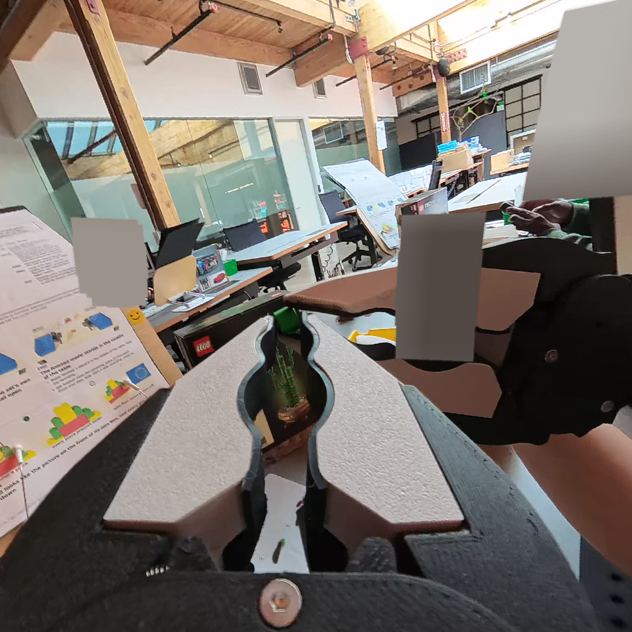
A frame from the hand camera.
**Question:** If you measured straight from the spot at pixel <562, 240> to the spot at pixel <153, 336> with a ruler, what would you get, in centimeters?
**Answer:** 56 cm

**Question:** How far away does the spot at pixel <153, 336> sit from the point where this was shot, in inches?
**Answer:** 23 in

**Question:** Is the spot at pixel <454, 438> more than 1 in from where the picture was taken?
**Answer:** yes

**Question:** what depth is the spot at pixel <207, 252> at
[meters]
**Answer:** 2.36 m

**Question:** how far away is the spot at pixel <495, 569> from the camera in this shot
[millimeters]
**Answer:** 56 mm

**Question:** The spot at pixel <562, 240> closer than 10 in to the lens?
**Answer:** yes

